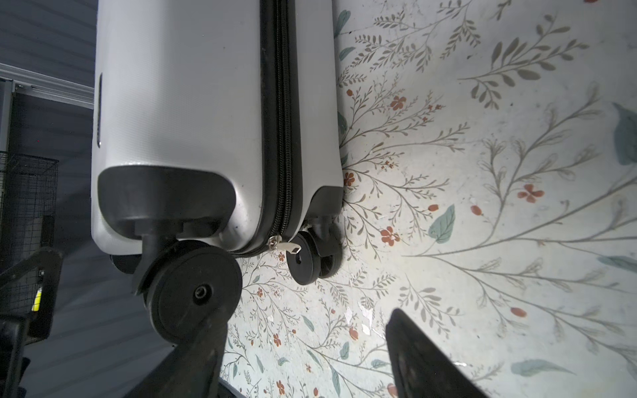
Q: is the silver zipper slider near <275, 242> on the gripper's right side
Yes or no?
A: no
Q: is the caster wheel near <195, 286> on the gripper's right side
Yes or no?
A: no
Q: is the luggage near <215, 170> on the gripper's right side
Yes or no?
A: no
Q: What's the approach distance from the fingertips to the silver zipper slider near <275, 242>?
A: 85 millimetres
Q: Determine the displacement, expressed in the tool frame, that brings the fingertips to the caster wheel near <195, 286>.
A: left by 68 millimetres, down by 24 millimetres and forward by 40 millimetres
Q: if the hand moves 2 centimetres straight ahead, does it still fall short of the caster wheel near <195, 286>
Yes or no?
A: yes
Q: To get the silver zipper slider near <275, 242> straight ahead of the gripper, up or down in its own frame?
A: down
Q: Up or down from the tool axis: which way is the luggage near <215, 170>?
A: up
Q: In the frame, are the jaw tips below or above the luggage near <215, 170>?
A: below
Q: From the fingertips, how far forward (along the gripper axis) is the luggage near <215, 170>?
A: 76 millimetres
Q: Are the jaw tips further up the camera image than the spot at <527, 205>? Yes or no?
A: no
